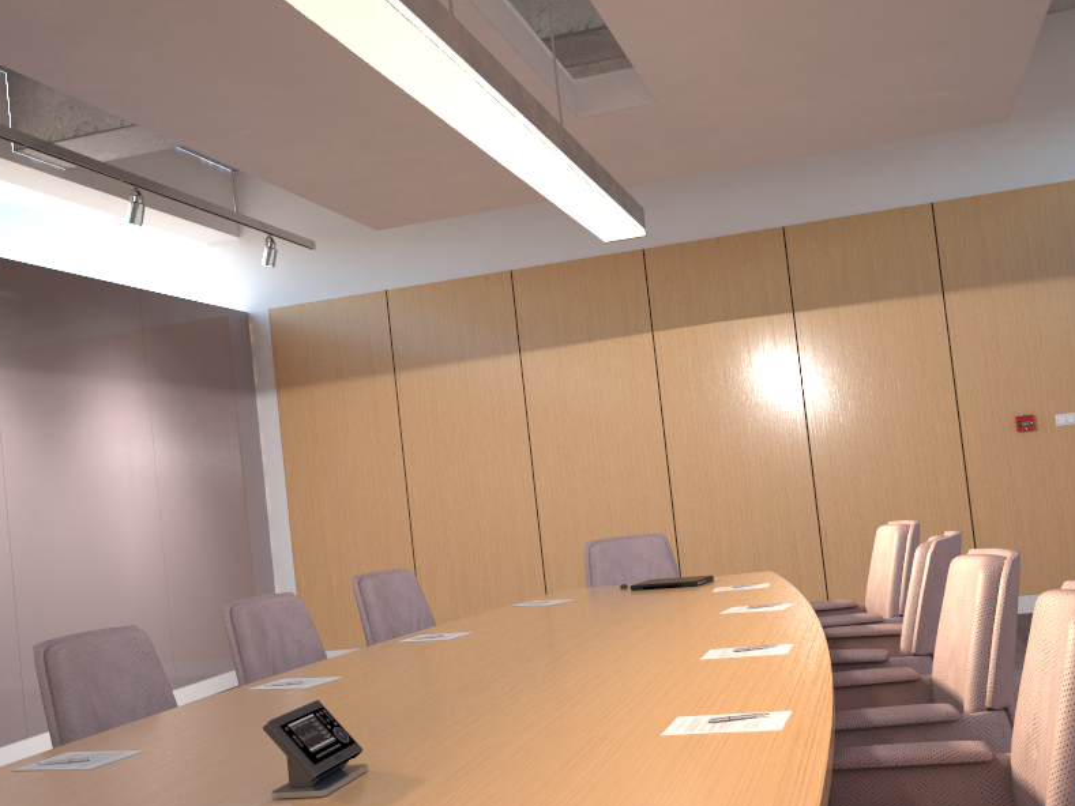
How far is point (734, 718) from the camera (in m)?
2.36
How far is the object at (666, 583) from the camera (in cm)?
550.1
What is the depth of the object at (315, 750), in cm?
220.7
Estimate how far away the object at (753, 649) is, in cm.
326.1
